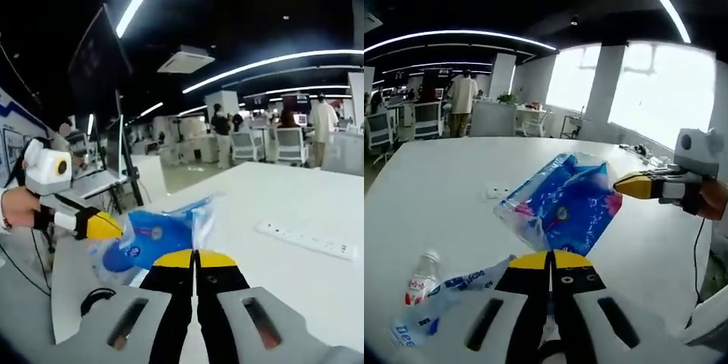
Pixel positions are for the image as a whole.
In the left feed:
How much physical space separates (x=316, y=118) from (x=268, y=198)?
7.429ft

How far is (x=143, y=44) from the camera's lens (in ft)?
6.354

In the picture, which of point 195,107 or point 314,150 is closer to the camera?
point 314,150

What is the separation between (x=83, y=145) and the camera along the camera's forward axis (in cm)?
400.7

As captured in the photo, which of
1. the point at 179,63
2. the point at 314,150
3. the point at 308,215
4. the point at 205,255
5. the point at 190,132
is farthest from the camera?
the point at 190,132

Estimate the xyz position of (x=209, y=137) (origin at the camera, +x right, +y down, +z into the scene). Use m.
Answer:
(0.727, -1.173, 4.088)

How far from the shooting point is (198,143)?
4.594 m

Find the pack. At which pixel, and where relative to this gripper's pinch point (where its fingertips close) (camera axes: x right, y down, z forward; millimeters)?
(148, 239), offset (-60, 19, 58)

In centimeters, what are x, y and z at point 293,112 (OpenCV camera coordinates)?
(206.0, -129.0, 226.0)

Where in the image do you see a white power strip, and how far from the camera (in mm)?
(307,240), 281 mm

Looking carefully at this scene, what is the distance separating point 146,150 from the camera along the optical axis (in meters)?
4.884

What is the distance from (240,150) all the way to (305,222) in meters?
2.616

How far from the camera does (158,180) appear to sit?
2.170 meters

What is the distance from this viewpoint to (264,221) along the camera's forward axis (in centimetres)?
41.2

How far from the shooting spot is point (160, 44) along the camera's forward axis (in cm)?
205.0

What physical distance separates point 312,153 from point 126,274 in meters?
2.892

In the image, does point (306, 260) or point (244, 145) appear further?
point (244, 145)

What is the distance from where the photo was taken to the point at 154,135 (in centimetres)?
525.3

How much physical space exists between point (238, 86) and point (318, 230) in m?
6.150
